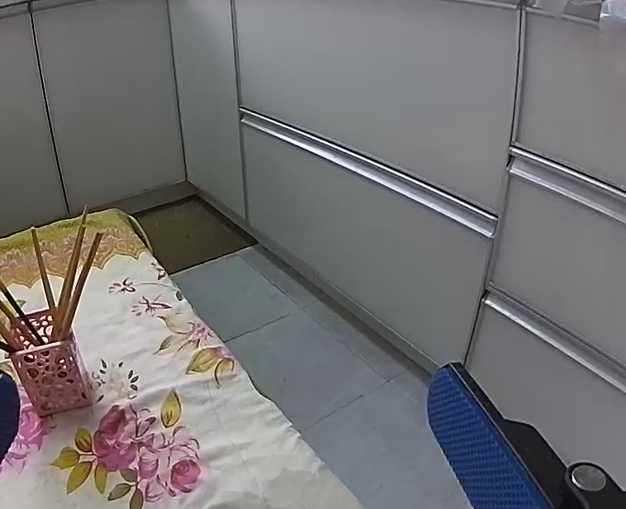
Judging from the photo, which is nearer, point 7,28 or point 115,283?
point 115,283

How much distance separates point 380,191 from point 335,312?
15.31 inches

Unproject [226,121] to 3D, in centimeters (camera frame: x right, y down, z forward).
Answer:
(-22.0, -34.6, 128.4)

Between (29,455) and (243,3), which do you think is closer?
(29,455)

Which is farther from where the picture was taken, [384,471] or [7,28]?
[7,28]

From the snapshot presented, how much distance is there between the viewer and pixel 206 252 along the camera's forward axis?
141.7 cm

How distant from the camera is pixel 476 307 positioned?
80.0 cm

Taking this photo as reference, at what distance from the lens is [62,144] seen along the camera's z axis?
4.308 feet

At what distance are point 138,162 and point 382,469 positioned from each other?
1156 mm

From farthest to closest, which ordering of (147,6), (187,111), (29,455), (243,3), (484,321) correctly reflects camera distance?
(187,111)
(147,6)
(243,3)
(484,321)
(29,455)

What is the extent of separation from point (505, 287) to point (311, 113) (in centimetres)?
50.4

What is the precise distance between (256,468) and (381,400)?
535 mm

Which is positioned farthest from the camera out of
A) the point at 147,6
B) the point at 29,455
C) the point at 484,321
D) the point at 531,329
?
the point at 147,6

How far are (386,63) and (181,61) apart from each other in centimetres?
82.0

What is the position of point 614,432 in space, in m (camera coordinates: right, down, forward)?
(0.453, 0.258, 0.620)

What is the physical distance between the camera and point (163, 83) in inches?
56.38

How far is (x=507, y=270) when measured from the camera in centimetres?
72.4

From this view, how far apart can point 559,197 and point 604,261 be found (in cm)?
10.3

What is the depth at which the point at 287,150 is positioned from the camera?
1099mm

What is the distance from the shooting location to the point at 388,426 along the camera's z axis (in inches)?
35.70

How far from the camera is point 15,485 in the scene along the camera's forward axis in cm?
42.0

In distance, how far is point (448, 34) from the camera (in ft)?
2.172

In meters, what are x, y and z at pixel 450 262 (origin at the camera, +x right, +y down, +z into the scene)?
(0.227, 0.014, 0.819)
